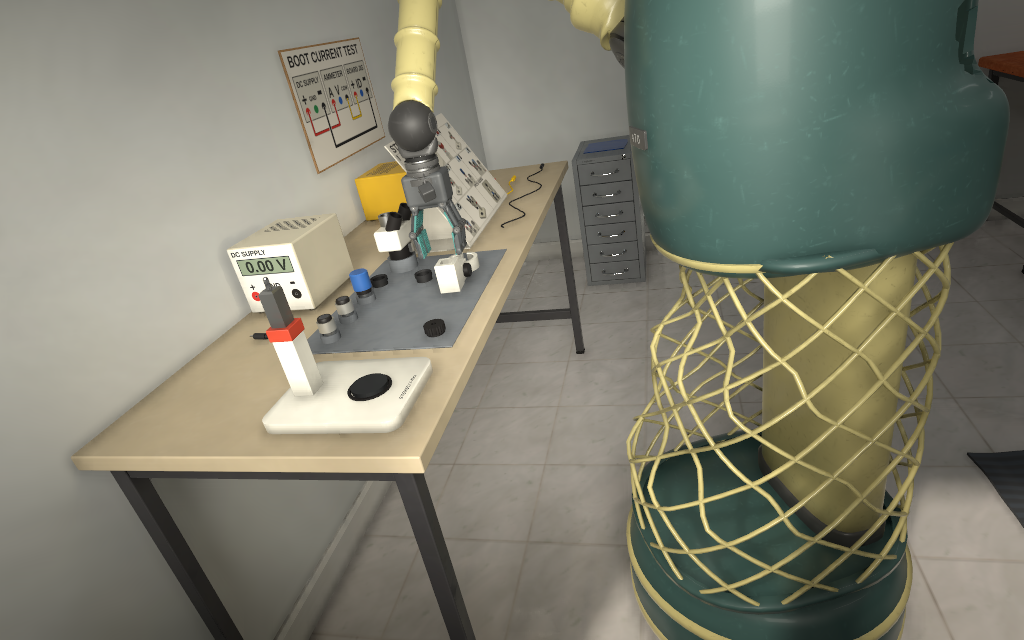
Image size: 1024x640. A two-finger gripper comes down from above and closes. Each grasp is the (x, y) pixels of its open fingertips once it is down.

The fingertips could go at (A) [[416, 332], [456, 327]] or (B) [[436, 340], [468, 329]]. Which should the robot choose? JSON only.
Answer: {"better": "A", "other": "misses"}

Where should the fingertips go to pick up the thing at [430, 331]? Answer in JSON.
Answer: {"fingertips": [[419, 335], [451, 327]]}

